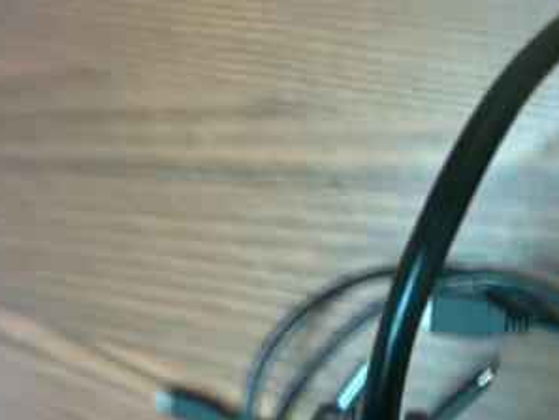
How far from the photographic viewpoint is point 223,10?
10.63 inches

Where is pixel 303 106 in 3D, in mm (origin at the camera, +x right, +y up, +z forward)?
(11, 42, 253)

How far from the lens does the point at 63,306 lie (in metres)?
0.306

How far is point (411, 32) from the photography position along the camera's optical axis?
0.764 ft

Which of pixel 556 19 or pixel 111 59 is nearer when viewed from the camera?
pixel 556 19

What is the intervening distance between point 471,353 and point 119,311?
15.9 cm

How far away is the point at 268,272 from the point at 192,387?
2.45 inches

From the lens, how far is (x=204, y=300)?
10.72 inches

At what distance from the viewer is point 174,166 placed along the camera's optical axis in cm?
28.0

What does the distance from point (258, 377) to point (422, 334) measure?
73 millimetres

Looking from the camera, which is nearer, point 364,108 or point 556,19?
point 556,19

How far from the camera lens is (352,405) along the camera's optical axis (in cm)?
24.2

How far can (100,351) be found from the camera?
296 millimetres

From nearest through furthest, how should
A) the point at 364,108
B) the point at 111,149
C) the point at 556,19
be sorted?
the point at 556,19 → the point at 364,108 → the point at 111,149

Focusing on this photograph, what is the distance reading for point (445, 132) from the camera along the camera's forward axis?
0.227 meters

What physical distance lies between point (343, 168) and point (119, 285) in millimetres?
118

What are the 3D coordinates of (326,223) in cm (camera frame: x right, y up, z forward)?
(2.0, -0.5, 24.8)

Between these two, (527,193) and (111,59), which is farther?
(111,59)

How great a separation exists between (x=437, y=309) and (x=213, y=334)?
0.100m

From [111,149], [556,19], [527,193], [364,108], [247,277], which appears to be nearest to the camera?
[556,19]

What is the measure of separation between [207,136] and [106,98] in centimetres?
5.6

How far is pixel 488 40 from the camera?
220 millimetres

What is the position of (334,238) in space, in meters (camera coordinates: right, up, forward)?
(0.023, -0.011, 0.246)
